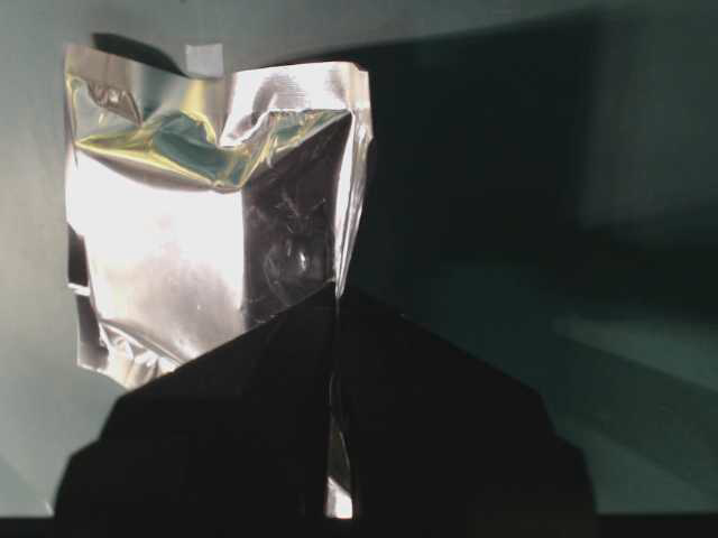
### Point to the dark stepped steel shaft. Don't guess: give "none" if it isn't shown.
none

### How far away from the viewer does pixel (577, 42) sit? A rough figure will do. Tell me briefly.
0.12 m or so.

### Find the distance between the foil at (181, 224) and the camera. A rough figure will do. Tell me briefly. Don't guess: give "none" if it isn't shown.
Looks like 0.20 m.

